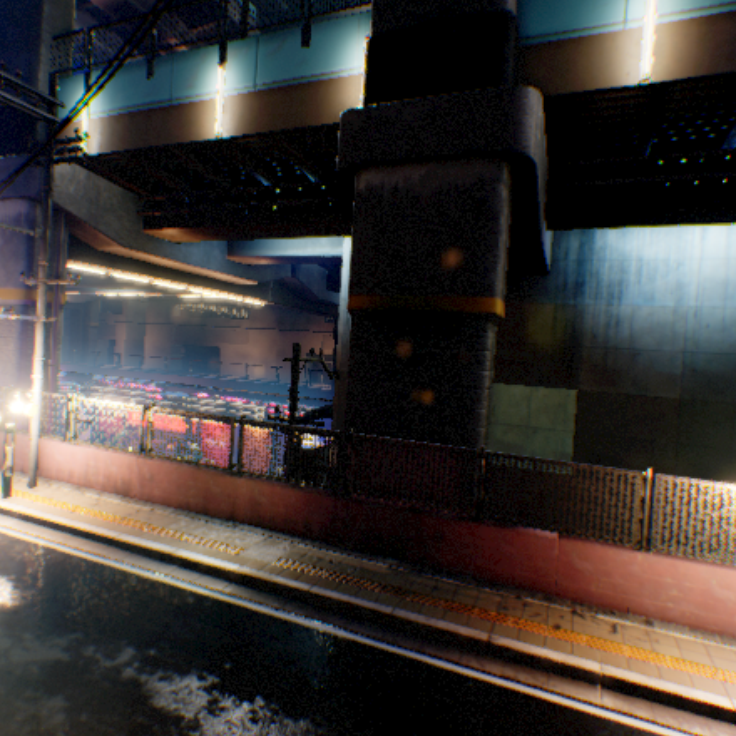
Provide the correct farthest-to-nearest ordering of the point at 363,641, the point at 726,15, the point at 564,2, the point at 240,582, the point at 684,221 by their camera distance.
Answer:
the point at 684,221, the point at 564,2, the point at 726,15, the point at 240,582, the point at 363,641

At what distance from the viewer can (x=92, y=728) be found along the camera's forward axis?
532cm

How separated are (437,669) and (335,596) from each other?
76.5 inches

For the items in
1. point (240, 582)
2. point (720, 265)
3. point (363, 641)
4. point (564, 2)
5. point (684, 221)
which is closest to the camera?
point (363, 641)

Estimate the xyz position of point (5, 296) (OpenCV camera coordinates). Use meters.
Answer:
(-11.52, -2.26, 15.97)

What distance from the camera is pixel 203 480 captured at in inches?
453

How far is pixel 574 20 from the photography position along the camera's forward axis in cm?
1115

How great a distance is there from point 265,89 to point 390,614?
12.6 m

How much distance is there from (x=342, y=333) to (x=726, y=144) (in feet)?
45.2

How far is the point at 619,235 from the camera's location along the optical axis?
62.4 ft

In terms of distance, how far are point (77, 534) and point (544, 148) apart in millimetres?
13471

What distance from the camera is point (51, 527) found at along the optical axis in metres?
10.5

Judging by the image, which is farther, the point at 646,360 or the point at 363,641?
the point at 646,360

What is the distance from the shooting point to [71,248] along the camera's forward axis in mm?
17994

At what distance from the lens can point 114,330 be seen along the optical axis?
6909cm

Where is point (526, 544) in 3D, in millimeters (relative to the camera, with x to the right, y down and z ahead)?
(2598, 2953, 9293)

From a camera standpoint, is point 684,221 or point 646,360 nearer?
point 684,221

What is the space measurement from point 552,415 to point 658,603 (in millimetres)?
11460

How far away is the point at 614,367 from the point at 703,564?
1154 centimetres

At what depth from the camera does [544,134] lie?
13.6 meters

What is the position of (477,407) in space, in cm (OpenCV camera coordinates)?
(219, 80, 1126)

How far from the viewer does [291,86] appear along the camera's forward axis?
13.3 m

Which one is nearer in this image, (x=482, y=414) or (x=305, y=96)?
(x=482, y=414)
